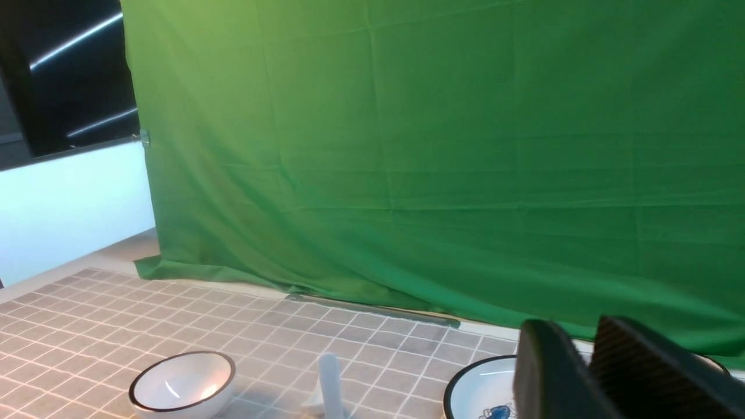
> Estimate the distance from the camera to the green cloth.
65 centimetres
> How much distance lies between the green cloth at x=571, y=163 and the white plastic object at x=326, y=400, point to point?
40 centimetres
